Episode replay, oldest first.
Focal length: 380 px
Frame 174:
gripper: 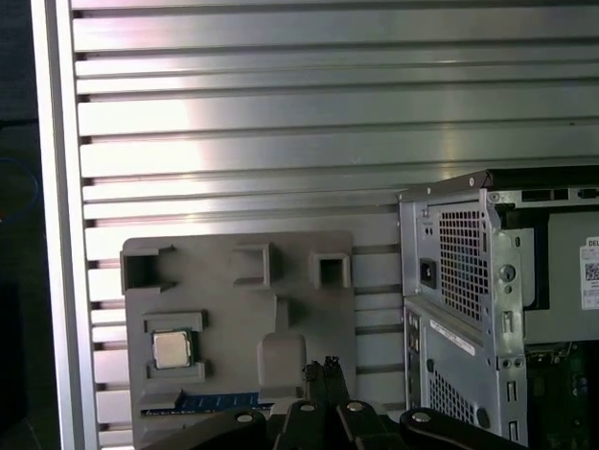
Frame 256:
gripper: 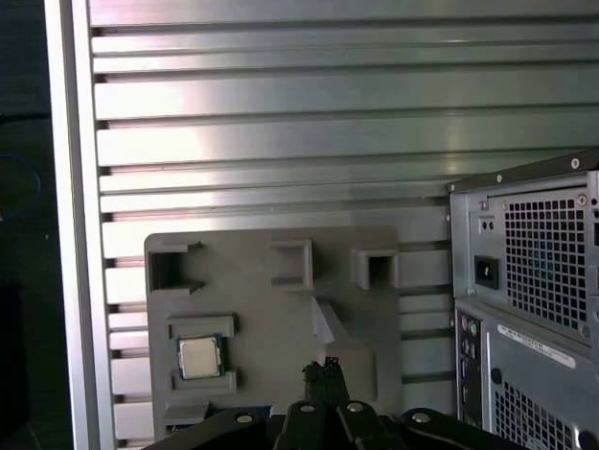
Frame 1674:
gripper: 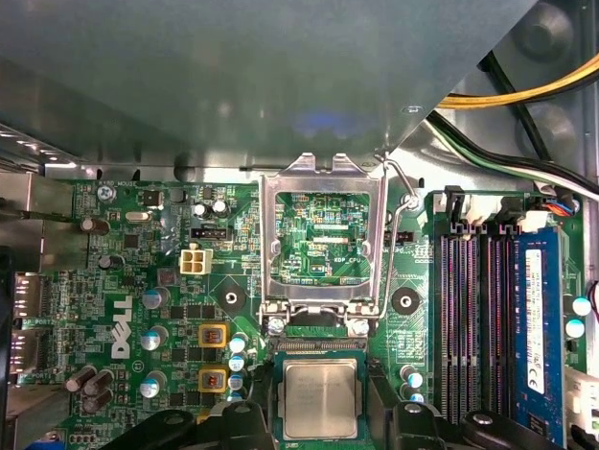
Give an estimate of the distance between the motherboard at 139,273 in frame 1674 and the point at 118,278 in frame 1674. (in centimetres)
0.9 centimeters.
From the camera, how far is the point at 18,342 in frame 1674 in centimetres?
15.4 centimeters.
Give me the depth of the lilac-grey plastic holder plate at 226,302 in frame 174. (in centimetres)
36.2 centimeters.
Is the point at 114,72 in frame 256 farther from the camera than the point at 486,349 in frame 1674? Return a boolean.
True
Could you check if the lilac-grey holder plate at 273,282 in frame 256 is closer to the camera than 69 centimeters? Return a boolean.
True
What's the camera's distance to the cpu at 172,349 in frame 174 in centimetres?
34.7 centimeters.
